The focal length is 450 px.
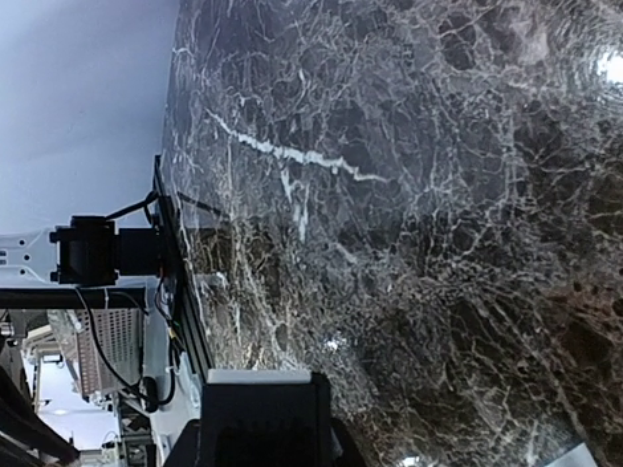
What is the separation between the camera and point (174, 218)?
54.7 centimetres

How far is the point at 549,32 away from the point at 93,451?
342.6 cm

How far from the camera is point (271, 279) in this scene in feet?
0.838

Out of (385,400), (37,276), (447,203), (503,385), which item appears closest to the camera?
(503,385)

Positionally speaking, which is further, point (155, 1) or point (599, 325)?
point (155, 1)

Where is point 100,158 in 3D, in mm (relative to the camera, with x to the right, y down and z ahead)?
(-342, -120, 675)

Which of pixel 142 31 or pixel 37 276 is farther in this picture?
pixel 142 31

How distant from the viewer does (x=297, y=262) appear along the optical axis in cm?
22.5

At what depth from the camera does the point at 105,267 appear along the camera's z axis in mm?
510

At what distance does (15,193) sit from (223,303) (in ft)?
1.748

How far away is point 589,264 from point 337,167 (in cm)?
11.7

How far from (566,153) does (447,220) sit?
1.77 inches

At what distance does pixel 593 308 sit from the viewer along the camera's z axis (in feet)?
0.286

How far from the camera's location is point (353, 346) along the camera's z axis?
0.585ft

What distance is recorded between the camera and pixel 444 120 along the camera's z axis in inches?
5.10

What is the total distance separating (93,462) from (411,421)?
3296 millimetres

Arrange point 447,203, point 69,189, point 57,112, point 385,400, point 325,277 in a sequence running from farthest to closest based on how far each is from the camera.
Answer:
1. point 69,189
2. point 57,112
3. point 325,277
4. point 385,400
5. point 447,203

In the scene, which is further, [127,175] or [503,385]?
[127,175]

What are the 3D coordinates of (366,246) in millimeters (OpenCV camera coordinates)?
(21, 5, 170)

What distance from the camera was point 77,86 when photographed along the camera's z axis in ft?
1.948

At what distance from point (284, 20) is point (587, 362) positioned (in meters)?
0.221

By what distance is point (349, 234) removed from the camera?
0.591ft

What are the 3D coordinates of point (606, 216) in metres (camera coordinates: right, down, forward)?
(0.064, -0.003, 0.084)
